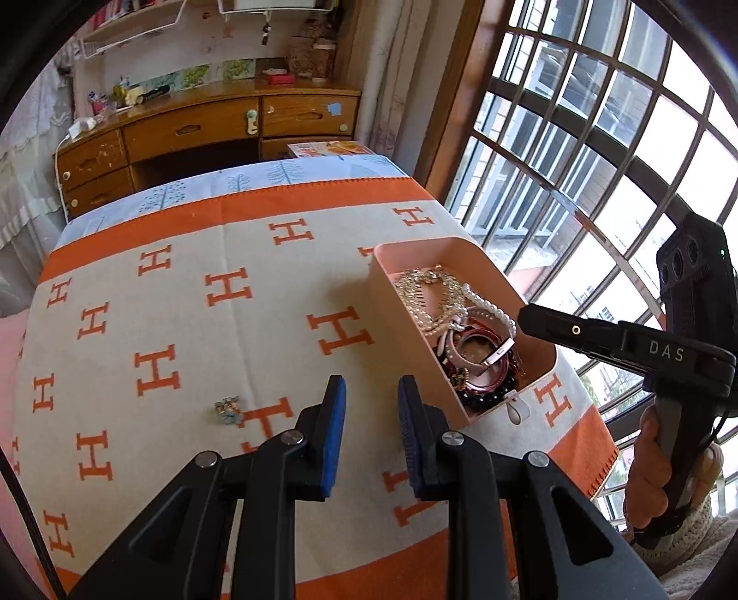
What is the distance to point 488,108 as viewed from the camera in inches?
25.23

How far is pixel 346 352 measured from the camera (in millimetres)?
241

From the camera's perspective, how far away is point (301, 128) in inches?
31.91

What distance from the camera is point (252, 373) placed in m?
0.214

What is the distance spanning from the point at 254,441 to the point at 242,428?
0.014 meters

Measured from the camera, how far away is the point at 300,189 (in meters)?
0.385

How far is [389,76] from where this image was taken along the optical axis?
2.339ft

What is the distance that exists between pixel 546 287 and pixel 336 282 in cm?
58.9

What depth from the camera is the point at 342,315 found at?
0.264 meters

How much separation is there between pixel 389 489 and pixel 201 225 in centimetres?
35.7

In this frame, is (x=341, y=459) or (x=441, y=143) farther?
(x=441, y=143)

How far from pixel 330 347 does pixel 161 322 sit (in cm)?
17.0

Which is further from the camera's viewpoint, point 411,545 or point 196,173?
point 196,173

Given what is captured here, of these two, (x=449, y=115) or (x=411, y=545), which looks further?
(x=449, y=115)

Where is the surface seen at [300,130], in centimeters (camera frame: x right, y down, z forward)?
(-23.0, -63.2, 81.4)

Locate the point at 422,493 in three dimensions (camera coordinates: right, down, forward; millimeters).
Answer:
(15, 48, 64)

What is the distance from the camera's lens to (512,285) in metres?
0.261

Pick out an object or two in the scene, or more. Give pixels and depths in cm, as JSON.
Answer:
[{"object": "smooth pink tray", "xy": [405, 332], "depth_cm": 22.7}, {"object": "woven blanket", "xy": [194, 285], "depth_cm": 25.3}, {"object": "small earring", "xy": [228, 410], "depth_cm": 18.2}]
